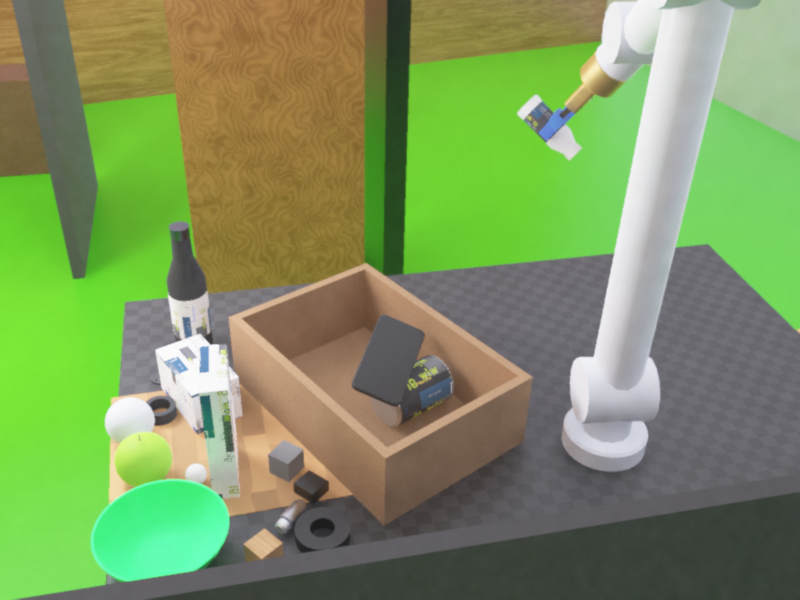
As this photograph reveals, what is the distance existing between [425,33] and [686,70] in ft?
14.018

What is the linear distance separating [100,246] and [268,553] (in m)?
2.457

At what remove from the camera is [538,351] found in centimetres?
145.6

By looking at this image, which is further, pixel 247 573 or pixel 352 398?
pixel 352 398

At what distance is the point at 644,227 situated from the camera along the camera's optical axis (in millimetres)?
1028

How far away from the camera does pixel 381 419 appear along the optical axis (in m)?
1.290

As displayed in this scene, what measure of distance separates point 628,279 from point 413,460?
35.2 centimetres

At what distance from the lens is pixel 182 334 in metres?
1.388

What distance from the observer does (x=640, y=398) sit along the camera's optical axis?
1.171 meters

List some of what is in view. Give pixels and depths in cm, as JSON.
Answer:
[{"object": "phone", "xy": [388, 360], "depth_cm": 127.0}]

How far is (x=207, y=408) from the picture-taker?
1074 mm

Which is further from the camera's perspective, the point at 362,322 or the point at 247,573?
the point at 362,322

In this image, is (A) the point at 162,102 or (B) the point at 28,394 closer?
(B) the point at 28,394

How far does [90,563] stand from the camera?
2043 mm

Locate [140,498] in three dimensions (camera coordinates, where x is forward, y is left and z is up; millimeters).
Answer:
(1116, 333, -255)

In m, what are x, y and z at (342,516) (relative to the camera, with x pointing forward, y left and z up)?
(1.120, 0.074, -0.279)

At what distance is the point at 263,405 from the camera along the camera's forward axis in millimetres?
1320

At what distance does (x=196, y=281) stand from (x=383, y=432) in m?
0.372
